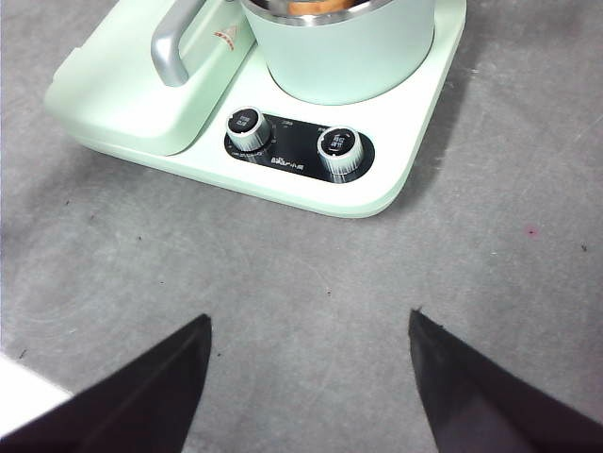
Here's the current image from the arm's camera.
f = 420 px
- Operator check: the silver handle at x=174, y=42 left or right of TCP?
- Left
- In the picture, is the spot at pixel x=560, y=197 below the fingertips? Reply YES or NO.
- NO
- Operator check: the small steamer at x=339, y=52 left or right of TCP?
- Right
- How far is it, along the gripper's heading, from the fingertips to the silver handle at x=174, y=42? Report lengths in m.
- Around 0.275 m
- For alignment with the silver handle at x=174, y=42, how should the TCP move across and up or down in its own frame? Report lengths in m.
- Left by 0.110 m / up by 0.085 m
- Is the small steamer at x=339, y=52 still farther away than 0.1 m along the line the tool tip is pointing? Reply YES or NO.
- YES
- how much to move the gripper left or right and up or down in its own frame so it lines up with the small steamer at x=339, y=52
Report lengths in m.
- Right by 0.022 m / up by 0.077 m
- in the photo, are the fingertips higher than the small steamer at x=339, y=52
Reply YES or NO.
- NO
